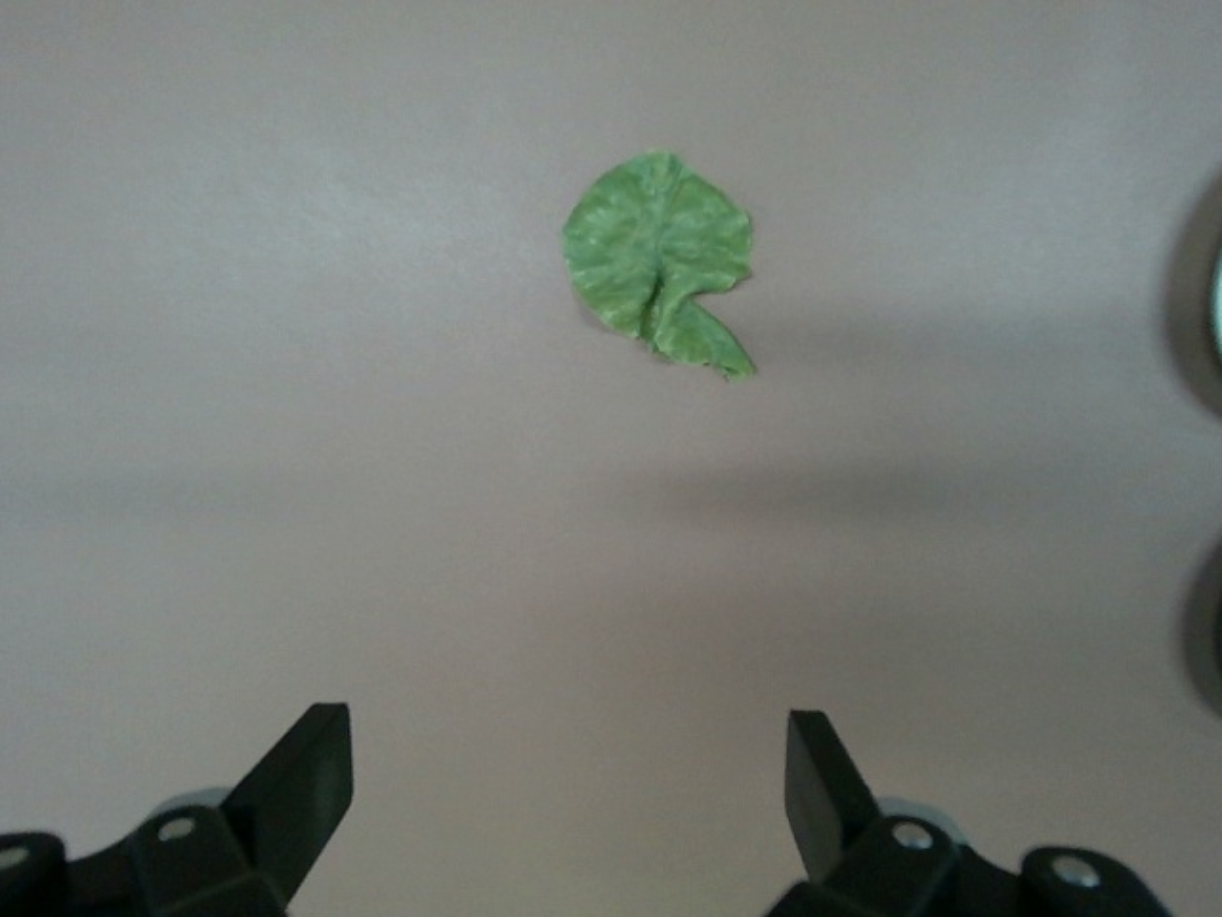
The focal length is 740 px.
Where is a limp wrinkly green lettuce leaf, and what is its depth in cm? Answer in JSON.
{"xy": [655, 237], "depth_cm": 44.7}
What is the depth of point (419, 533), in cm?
50.2
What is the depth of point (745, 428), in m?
0.48
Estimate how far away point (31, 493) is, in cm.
49.8
